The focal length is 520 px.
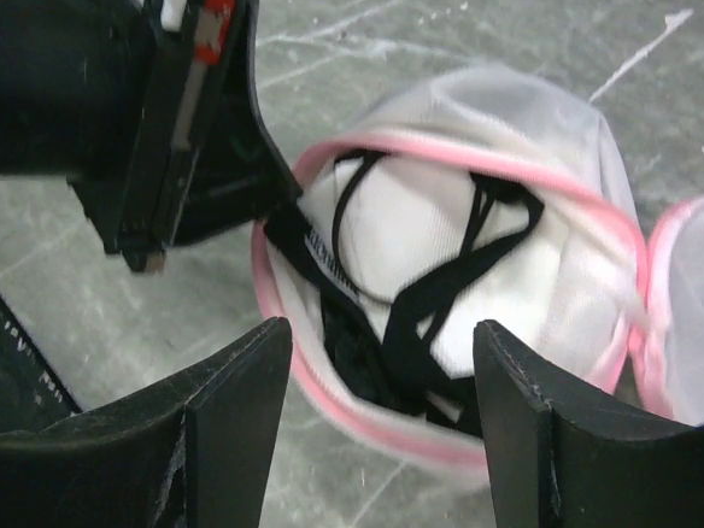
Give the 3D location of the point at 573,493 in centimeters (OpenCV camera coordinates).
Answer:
(2.7, 2.8, 6.2)

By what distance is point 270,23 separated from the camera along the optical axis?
33.8 centimetres

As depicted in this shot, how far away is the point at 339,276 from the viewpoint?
226mm

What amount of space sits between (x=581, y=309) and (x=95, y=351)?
0.814ft

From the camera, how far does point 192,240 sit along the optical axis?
215mm

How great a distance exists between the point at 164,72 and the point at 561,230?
0.156 meters

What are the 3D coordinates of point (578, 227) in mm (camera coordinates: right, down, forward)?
(92, -15, 205)

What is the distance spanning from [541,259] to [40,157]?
17.6 centimetres

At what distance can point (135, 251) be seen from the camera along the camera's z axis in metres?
0.176

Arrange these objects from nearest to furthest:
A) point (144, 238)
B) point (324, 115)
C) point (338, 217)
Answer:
point (144, 238) → point (338, 217) → point (324, 115)

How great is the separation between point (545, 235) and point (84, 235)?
0.828 feet

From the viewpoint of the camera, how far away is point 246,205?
0.759 ft

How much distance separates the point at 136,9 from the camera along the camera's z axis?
0.491ft

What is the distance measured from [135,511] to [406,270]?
0.540ft

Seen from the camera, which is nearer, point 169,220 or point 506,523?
point 506,523

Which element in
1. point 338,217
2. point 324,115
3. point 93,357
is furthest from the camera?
point 324,115

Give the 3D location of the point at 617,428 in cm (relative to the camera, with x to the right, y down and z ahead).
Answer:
(3.5, 2.2, 6.5)

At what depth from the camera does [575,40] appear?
317mm

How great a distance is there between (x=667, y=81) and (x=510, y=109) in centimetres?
16.2

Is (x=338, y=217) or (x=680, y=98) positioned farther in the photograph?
(x=680, y=98)

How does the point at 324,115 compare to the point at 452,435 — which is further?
the point at 324,115

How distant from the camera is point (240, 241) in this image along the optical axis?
302 millimetres

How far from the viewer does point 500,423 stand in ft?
0.347
